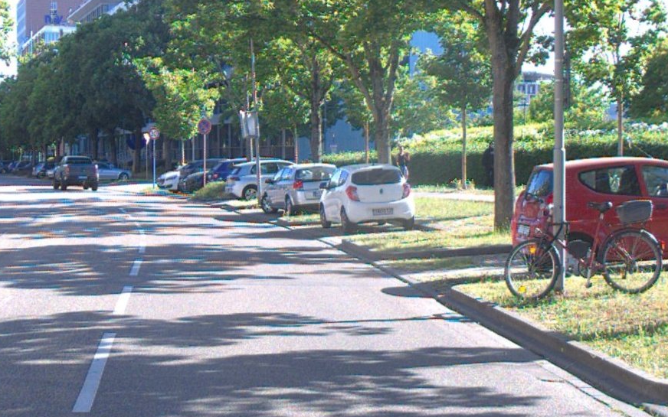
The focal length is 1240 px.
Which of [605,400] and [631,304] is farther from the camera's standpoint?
[631,304]

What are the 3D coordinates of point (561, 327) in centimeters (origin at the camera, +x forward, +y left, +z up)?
(1129, -203, -102)

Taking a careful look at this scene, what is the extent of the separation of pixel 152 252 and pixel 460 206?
544 inches

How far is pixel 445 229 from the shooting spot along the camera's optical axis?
25.8 metres

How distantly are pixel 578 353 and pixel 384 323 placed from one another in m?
2.44

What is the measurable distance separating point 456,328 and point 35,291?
224 inches

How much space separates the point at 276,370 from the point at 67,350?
190cm

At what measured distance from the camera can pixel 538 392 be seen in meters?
8.73

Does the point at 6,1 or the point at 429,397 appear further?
the point at 6,1

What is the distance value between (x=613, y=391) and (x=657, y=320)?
8.95ft

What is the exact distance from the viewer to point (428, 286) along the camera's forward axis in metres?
16.2

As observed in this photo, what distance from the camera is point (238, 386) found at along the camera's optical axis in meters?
8.68

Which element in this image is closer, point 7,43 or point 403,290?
point 403,290

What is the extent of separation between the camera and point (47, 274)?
17.5 metres

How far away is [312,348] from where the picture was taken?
1064cm

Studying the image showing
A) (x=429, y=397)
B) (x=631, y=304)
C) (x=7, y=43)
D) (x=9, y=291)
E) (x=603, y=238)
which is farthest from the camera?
(x=7, y=43)

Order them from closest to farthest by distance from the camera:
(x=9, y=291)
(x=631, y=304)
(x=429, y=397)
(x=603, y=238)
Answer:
(x=429, y=397), (x=631, y=304), (x=603, y=238), (x=9, y=291)

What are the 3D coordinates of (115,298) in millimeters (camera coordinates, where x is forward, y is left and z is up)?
(14092, 2509, -988)

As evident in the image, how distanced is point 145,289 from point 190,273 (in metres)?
2.52

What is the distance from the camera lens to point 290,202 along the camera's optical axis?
118 feet

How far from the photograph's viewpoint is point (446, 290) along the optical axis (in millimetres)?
15609

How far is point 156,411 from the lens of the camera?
305 inches

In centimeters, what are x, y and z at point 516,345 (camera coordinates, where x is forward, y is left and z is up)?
(1115, -161, -115)
